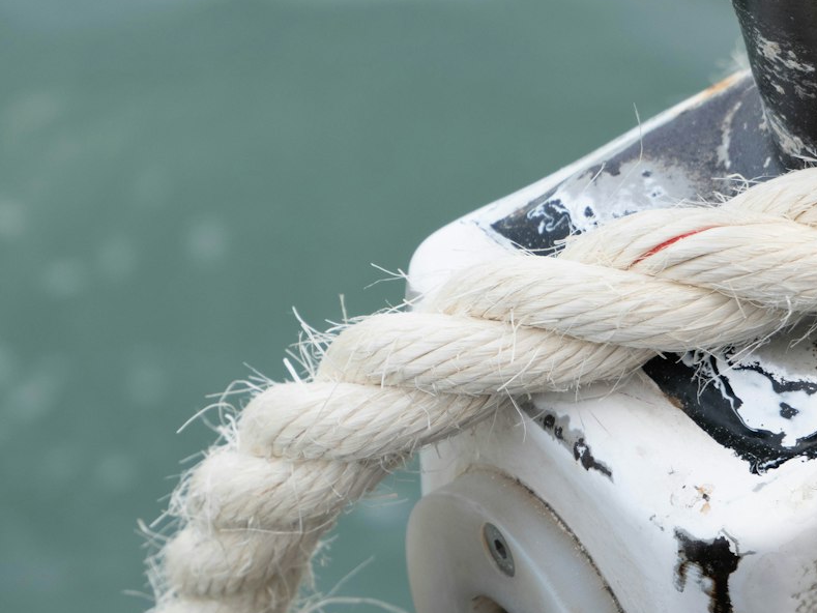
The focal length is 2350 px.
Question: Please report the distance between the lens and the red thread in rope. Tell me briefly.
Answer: That's 44.4 cm.

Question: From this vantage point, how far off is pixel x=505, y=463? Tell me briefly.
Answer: I'd estimate 47.4 cm.

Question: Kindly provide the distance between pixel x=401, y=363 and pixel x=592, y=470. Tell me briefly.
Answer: About 4.4 cm.

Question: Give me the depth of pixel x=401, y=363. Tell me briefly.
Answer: Pixel x=401, y=363 sits about 45.6 cm away.

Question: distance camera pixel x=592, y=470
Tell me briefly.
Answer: The depth is 44.2 cm.

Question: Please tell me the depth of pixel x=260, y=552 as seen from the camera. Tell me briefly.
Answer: Around 50.6 cm.

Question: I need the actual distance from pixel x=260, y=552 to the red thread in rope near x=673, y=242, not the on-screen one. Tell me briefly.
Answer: It comes to 12.2 cm.

